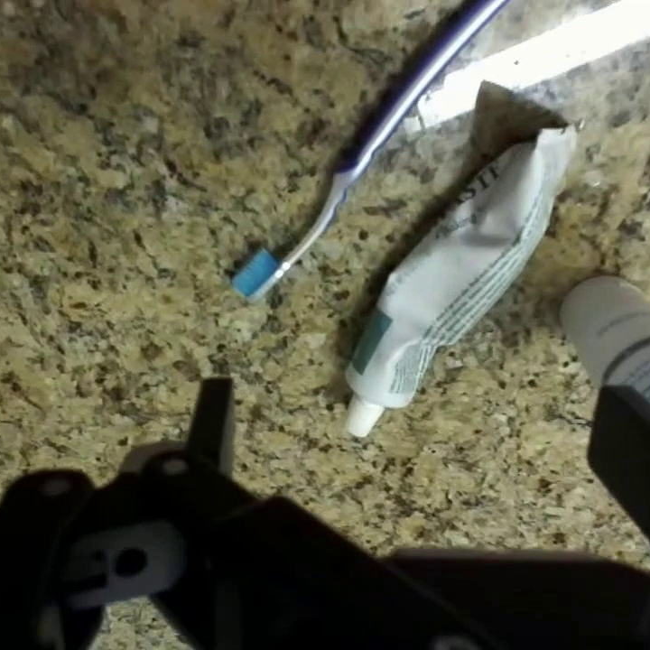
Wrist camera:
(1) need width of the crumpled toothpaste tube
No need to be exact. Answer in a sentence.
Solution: It's about 4 centimetres across.
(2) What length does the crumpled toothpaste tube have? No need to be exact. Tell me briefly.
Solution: About 15 centimetres.
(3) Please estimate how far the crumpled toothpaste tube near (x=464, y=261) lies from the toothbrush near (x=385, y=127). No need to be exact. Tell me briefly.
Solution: Best guess: 6 centimetres.
